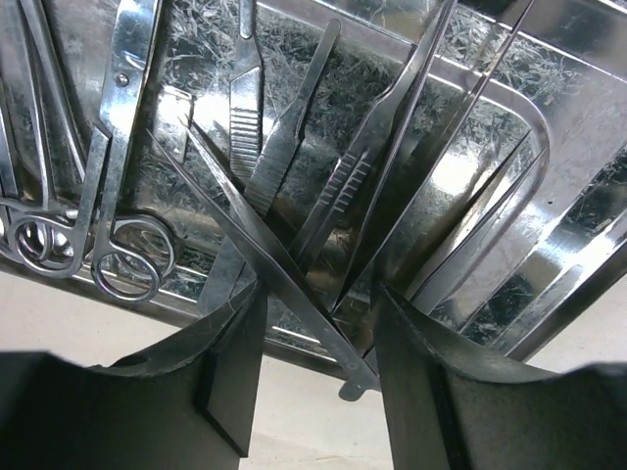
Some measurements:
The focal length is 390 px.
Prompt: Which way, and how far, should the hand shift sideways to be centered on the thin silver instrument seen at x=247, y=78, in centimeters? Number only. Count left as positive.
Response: 2.0

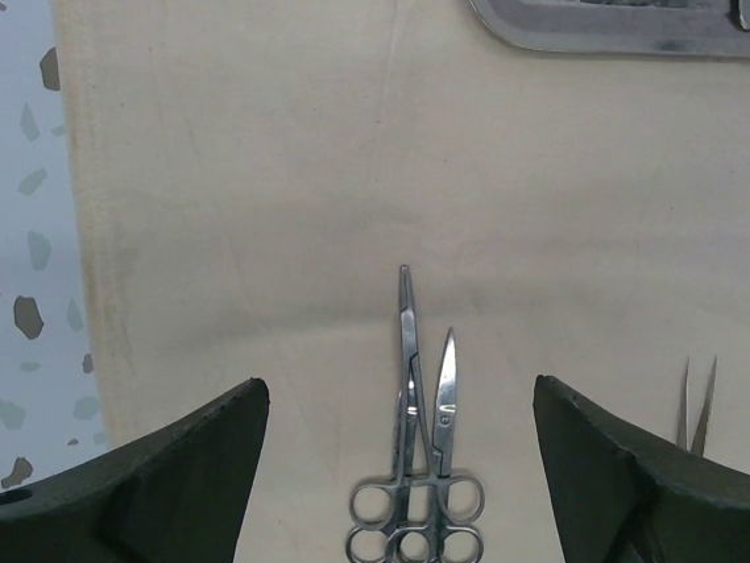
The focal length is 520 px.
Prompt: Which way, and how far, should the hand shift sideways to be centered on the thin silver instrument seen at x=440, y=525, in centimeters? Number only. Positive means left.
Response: -1.4

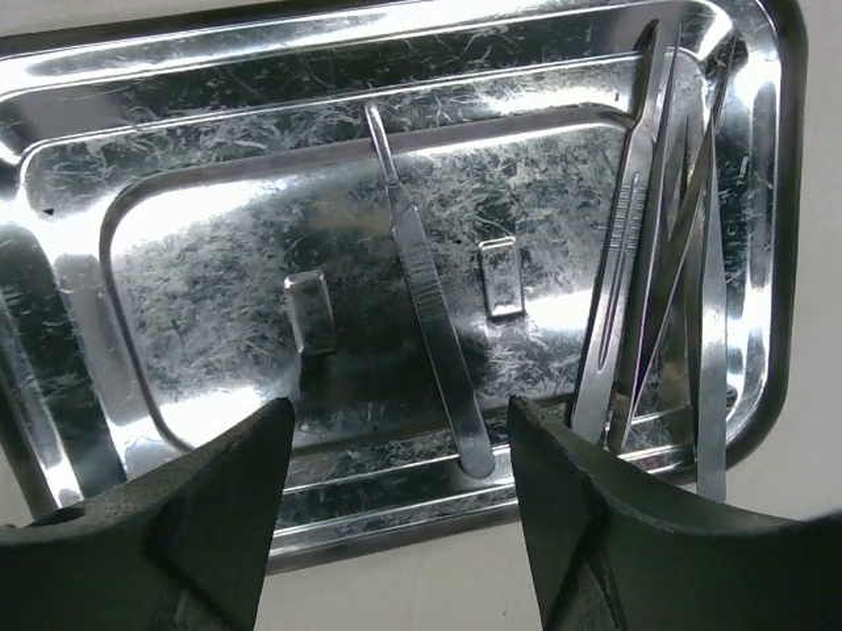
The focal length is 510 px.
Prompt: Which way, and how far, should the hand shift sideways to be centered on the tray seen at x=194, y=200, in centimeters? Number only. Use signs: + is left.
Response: 5.8

